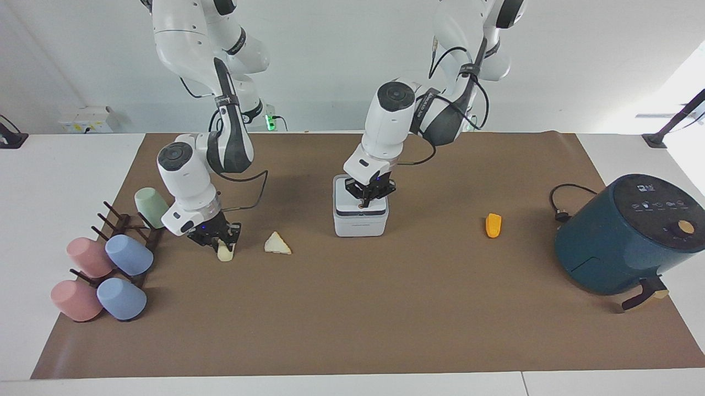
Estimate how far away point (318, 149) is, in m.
1.20
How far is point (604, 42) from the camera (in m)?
1.68
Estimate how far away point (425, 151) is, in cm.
120.2
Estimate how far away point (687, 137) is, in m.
2.48
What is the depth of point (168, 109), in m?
1.90
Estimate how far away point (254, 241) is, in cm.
97.6
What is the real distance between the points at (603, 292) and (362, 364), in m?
0.67
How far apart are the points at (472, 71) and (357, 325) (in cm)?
64.1
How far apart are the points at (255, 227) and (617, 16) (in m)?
1.88
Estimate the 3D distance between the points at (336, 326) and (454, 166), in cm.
65.8
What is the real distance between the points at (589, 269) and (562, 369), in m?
0.26
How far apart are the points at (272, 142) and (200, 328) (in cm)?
64.9
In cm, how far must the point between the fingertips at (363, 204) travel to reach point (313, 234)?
19.5
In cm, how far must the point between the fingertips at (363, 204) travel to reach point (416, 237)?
21.2
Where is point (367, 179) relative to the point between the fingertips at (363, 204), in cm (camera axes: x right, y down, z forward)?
0.1, -5.4, -21.4
